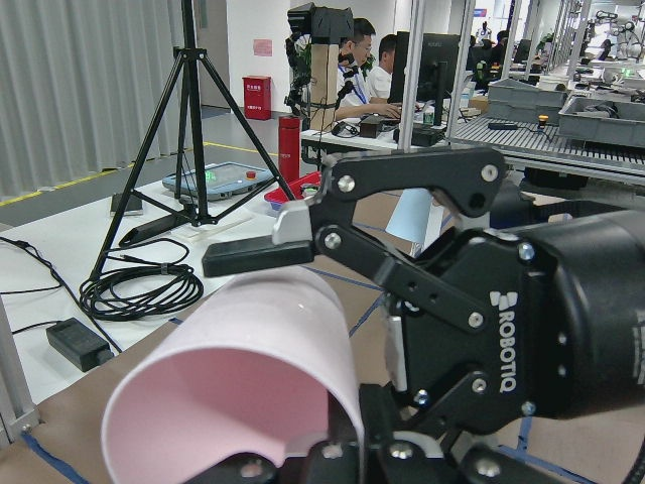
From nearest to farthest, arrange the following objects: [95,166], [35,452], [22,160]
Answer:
1. [35,452]
2. [22,160]
3. [95,166]

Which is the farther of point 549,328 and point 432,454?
point 549,328

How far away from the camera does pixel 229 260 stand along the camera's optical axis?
154 mm

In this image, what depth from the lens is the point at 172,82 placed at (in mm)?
931

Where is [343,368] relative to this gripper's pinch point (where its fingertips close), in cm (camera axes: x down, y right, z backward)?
(-2.1, -0.7, 2.3)

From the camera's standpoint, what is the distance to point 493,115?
90.71 inches

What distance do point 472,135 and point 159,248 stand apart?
1.404 metres

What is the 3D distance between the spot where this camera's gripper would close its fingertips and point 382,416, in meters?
0.028

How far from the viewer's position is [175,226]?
3.735ft

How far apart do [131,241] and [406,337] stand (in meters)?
1.009

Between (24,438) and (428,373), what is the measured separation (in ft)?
1.537

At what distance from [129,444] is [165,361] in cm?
2.8

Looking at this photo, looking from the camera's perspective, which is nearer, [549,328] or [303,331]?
[303,331]

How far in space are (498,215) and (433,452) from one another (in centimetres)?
14.3

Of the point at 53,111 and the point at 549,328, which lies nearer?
the point at 549,328

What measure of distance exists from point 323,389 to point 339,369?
0.063 meters

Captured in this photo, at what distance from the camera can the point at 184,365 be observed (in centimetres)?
17.0

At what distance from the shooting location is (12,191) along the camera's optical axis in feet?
10.803

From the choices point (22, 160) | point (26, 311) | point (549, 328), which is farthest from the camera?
point (22, 160)

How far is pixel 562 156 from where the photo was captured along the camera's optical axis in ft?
5.520

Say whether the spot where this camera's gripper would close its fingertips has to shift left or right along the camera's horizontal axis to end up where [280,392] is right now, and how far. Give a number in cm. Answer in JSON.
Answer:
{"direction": "left", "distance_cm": 3.1}

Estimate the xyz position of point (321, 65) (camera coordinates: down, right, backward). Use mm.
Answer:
(-804, -14, -2101)

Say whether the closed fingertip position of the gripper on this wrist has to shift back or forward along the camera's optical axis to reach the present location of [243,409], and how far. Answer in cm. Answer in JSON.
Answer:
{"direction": "forward", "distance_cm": 2.5}

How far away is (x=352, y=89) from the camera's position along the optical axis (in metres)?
2.403

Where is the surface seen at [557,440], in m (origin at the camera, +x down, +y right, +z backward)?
(0.212, 0.251, -0.503)

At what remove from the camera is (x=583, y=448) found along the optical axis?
0.493 m

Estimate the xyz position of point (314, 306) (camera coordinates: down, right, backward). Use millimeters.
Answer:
(22, -4, -165)
